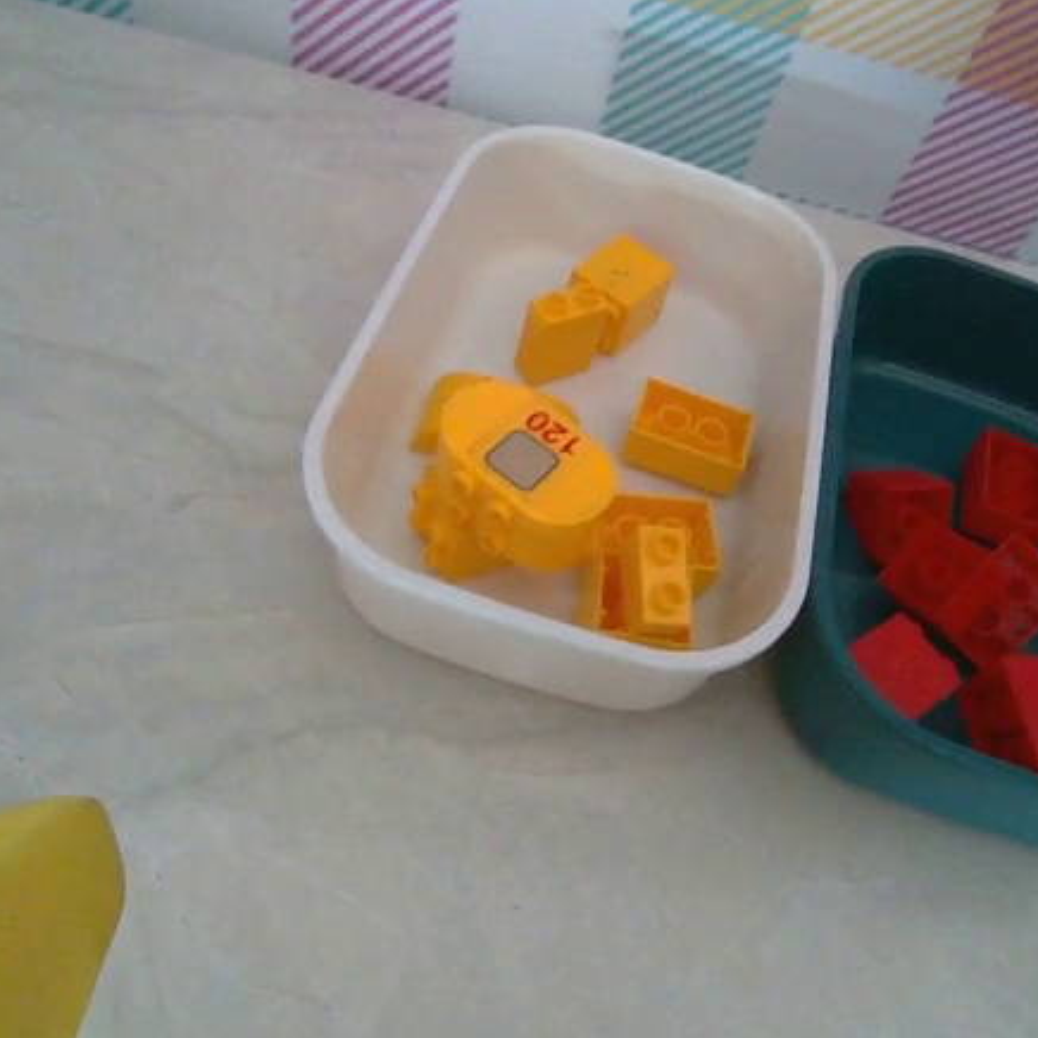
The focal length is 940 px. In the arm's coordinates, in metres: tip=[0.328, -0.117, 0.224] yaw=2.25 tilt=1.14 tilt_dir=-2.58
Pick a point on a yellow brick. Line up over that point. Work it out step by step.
Yellow brick: at (624, 270)
Going straight down, the gripper lands: below the picture
Error right in the picture ≈ 0.061 m
Error up in the picture ≈ 0.299 m
Picture right, in the arm's axes = (cos(yaw), sin(yaw)) = (cos(2.25), sin(2.25)) = (-0.628, 0.778)
Picture up, in the arm's axes = (-sin(yaw), cos(yaw)) = (-0.778, -0.628)
Move = error right × picture right + error up × picture up = 0.061 × (-0.628, 0.778) + 0.299 × (-0.778, -0.628) = (-0.271, -0.140) m
Target = tip + move = (0.328, -0.117) + (-0.271, -0.140) = (0.057, -0.257) m
Length of the move = √((-0.271)² + (-0.140)²) = 0.305 m
Lined up to begin with (within 0.02 m)? 0.305 ≥ 0.02, so no
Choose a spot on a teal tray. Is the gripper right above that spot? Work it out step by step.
Teal tray: at (953, 346)
Going straight down, the gripper lands: below the picture
Error right in the picture ≈ 0.223 m
Error up in the picture ≈ 0.297 m
Picture right, in the arm's axes = (cos(yaw), sin(yaw)) = (cos(2.25), sin(2.25)) = (-0.628, 0.778)
Picture up, in the arm's axes = (-sin(yaw), cos(yaw)) = (-0.778, -0.628)
Move = error right × picture right + error up × picture up = 0.223 × (-0.628, 0.778) + 0.297 × (-0.778, -0.628) = (-0.371, -0.013) m
Target = tip + move = (0.328, -0.117) + (-0.371, -0.013) = (-0.043, -0.130) m
Length of the move = √((-0.371)² + (-0.013)²) = 0.371 m
Lined up (within 0.02 m)? 0.371 ≥ 0.02, so no
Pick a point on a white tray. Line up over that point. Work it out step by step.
White tray: at (534, 198)
Going straight down, the gripper lands: below the picture
Error right in the picture ≈ 0.019 m
Error up in the picture ≈ 0.337 m
Picture right, in the arm's axes = (cos(yaw), sin(yaw)) = (cos(2.25), sin(2.25)) = (-0.628, 0.778)
Picture up, in the arm's axes = (-sin(yaw), cos(yaw)) = (-0.778, -0.628)
Move = error right × picture right + error up × picture up = 0.019 × (-0.628, 0.778) + 0.337 × (-0.778, -0.628) = (-0.274, -0.197) m
Target = tip + move = (0.328, -0.117) + (-0.274, -0.197) = (0.054, -0.314) m
Length of the move = √((-0.274)² + (-0.197)²) = 0.337 m
Lined up to begin with (within 0.02 m)? 0.337 ≥ 0.02, so no
